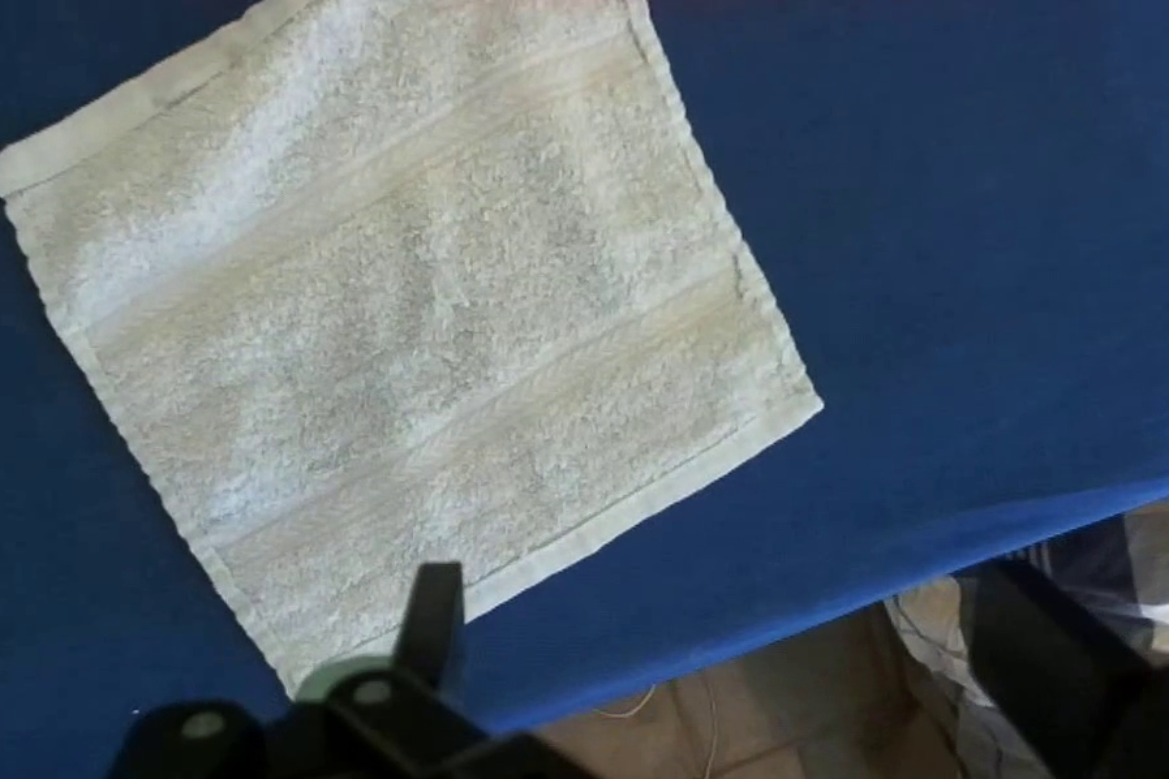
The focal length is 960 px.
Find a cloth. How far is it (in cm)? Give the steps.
Location: (417, 321)
Endpoints: (127, 441), (688, 133)
Size in pixels = √((688 - 127)² + (441 - 133)²) = 640 px
Physical size ≈ 22.9 cm
Depth = focal length × physical size / size in pixels = 960 × 22.9 / 640 = 34.4 cm
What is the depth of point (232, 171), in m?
0.32
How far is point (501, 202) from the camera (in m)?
0.34
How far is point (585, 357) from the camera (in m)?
0.36
